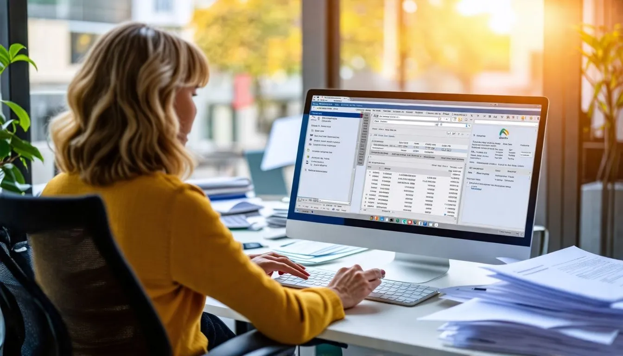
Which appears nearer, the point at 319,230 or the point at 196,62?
the point at 196,62

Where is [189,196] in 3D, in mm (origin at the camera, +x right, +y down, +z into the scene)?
(-203, 31, 1070)

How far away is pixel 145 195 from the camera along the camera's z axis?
1079 millimetres

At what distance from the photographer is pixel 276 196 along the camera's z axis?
2.71 metres

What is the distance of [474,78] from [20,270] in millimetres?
5629

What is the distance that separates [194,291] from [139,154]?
0.88ft

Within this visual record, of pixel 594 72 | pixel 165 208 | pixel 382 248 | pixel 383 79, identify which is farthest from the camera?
pixel 383 79

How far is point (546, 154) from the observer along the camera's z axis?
280 centimetres

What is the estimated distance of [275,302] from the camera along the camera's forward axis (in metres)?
1.09

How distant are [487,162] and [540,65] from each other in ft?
5.42

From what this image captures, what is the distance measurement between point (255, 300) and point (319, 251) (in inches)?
24.9

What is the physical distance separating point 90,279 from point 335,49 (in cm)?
266

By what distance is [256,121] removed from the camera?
9453mm

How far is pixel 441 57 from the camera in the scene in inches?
257

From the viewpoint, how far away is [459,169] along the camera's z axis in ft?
4.66

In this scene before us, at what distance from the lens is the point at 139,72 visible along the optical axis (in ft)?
3.60

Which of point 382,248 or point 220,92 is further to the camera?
point 220,92

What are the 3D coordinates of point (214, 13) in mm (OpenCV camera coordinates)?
(-1270, -2159, 8477)

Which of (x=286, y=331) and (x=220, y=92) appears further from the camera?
(x=220, y=92)

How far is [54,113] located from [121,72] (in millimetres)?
543

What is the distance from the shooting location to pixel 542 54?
277 cm

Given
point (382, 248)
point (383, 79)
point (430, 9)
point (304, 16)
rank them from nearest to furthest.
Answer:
point (382, 248)
point (304, 16)
point (430, 9)
point (383, 79)

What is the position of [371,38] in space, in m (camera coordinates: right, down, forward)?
(0.66, -1.54, 7.13)
